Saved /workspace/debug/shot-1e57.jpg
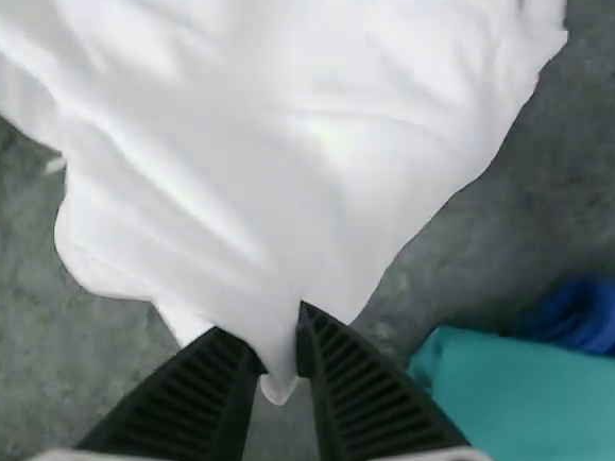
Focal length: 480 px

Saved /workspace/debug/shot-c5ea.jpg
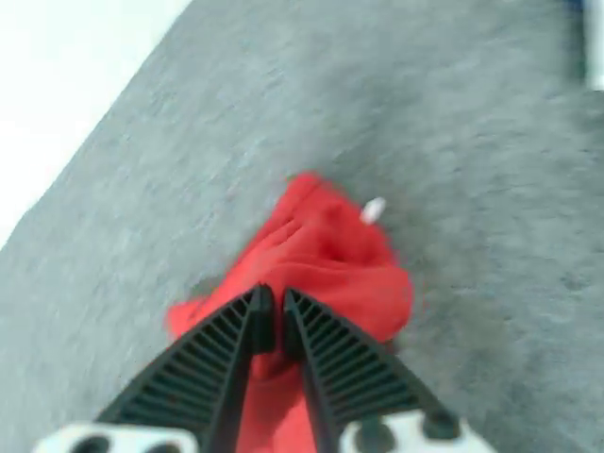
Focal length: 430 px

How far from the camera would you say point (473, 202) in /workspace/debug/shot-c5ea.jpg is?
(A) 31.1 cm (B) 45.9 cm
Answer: A
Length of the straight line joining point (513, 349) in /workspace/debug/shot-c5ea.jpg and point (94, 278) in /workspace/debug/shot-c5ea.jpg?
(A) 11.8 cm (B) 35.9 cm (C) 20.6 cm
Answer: B
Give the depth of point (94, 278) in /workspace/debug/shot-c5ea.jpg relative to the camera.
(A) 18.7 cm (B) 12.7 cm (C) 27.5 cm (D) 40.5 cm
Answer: D
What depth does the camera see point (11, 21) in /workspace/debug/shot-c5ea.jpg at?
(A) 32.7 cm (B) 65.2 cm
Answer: A
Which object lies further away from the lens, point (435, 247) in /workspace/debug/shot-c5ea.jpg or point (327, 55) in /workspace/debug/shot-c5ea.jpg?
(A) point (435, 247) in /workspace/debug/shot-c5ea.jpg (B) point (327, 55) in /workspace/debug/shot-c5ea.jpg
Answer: B
